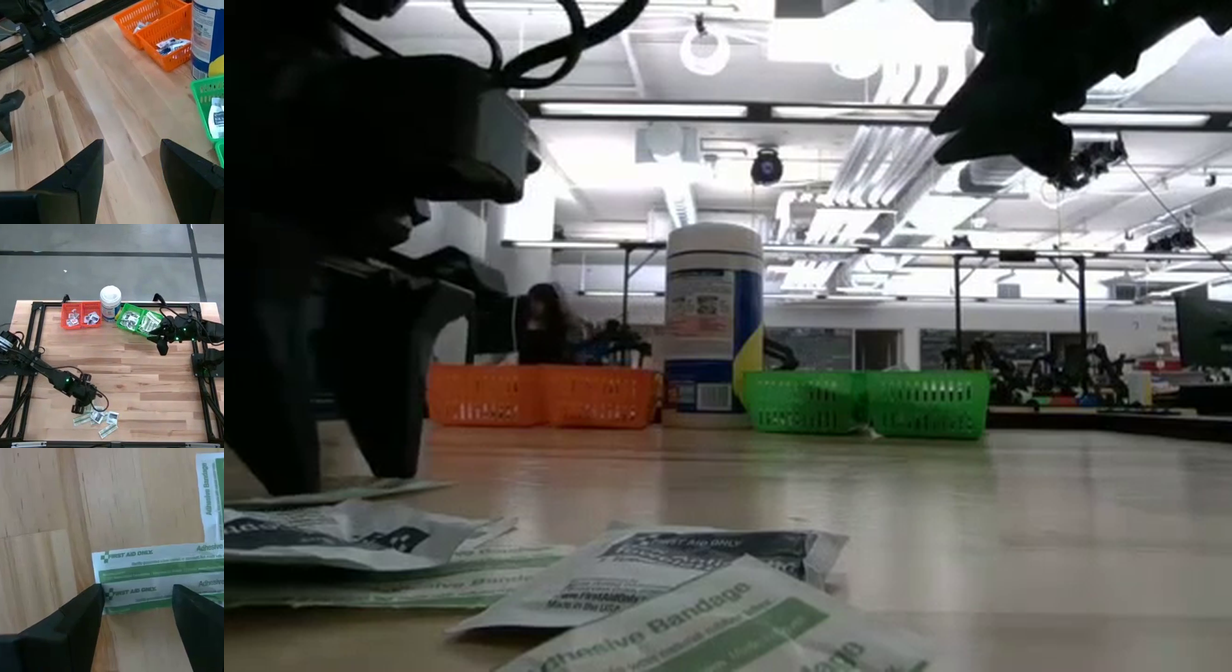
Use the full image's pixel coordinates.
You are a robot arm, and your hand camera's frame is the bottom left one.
Compared with the jaws, the adhesive bandage strip at <182, 575> is off to the right.
